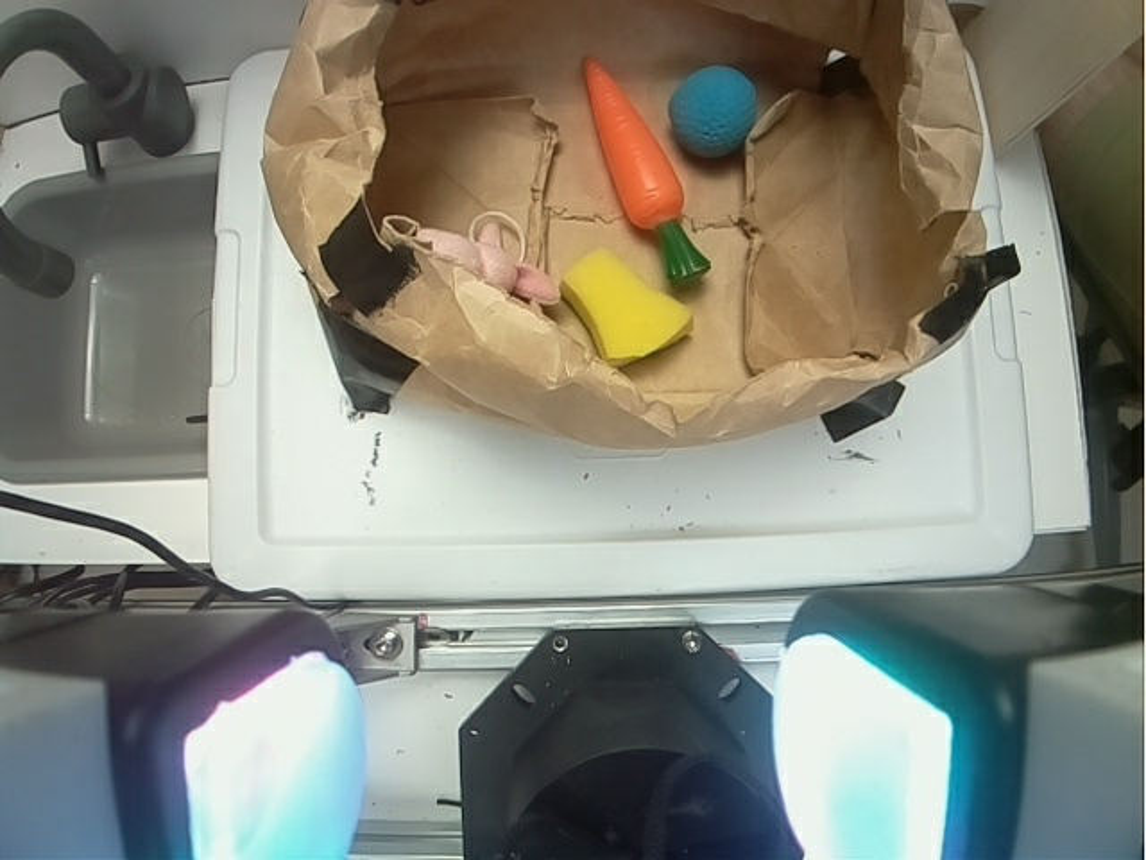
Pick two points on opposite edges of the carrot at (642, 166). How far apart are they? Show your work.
True span: about 2.8 cm
Edge pixels: (612, 179), (666, 156)
Apparent span = sqrt((666 - 612)^2 + (179 - 156)^2) = 59 px
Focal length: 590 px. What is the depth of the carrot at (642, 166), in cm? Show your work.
Distance = focal length * true span / apparent span = 590 * 2.8 / 59 = 28.0 cm
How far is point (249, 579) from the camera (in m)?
0.293
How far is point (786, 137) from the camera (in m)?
0.288
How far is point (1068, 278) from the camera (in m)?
0.304
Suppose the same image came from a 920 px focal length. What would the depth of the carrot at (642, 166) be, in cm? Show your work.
Distance = focal length * true span / apparent span = 920 * 2.8 / 59 = 43.7 cm
